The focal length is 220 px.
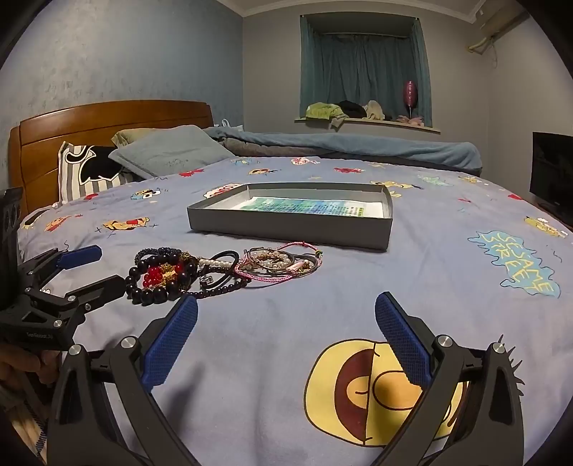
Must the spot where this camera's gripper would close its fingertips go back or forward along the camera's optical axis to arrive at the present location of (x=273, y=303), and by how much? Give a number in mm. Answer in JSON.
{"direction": "forward", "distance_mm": 32}

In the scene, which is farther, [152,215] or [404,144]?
[404,144]

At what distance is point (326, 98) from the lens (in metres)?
2.40

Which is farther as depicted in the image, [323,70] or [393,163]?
[323,70]

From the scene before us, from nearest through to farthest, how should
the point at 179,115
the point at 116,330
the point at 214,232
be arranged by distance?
the point at 116,330 → the point at 214,232 → the point at 179,115

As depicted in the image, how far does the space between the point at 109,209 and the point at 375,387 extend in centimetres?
71.2

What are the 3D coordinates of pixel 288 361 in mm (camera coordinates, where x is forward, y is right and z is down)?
(116, 3, 75)

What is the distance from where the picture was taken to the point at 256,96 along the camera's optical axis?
2.24 meters

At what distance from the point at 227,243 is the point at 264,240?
1.87 inches

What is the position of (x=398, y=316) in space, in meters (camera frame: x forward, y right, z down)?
(0.082, 0.050, 0.035)

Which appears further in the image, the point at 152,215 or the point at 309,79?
the point at 309,79

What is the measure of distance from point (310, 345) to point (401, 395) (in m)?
0.07

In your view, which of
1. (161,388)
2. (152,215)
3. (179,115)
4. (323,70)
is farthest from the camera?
(323,70)

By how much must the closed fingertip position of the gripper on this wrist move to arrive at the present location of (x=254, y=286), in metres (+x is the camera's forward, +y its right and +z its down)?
(0.051, -0.025, 0.006)

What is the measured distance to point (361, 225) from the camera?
8.81 inches

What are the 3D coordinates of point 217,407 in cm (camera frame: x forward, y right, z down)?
(9.1, -3.7, 9.5)

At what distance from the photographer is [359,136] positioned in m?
1.14

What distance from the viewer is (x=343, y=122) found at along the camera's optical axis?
208.3 cm

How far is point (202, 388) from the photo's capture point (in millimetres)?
102

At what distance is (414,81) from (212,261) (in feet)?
9.91

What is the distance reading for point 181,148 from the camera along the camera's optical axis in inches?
40.38

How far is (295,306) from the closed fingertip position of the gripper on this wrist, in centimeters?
3.2

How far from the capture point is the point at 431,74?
4.729 feet

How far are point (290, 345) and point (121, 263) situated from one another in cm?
24.2

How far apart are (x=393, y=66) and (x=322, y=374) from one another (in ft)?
10.71

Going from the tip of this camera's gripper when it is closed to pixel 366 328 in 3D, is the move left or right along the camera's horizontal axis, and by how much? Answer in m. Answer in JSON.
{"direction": "right", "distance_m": 0.054}

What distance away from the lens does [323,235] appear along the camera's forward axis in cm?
24.5
